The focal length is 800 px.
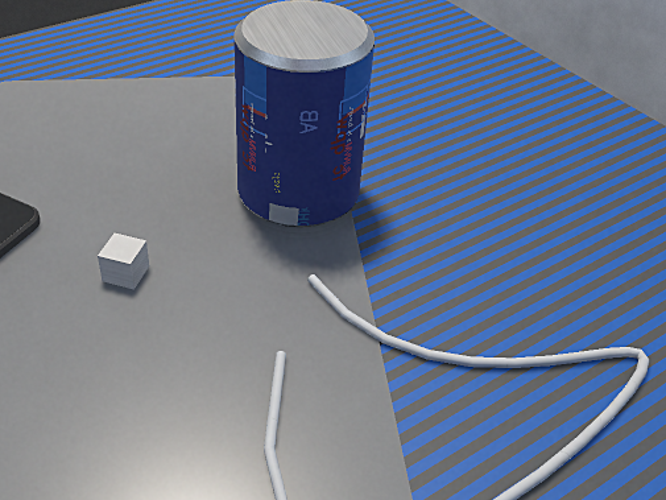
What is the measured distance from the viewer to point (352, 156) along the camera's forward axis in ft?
1.45

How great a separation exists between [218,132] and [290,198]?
11.2 cm

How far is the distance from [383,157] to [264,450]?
9.09 inches

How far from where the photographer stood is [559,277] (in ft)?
1.46

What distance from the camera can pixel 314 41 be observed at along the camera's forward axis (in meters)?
0.40

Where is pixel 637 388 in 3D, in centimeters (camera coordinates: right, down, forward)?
(14.4, 6.5, 39.3)

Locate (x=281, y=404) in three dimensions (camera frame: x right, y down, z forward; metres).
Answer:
(-0.024, 0.071, 0.372)

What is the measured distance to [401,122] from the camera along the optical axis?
21.61 inches

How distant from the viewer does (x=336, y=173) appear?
439 mm

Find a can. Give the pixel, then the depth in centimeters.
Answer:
(301, 110), 40.3 centimeters

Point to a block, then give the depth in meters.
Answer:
(123, 260), 0.407 meters

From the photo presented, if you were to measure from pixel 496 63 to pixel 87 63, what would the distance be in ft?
1.02

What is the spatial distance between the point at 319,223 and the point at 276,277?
0.152ft

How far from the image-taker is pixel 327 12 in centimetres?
42.6

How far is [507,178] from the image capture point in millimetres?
508

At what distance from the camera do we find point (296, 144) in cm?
41.7
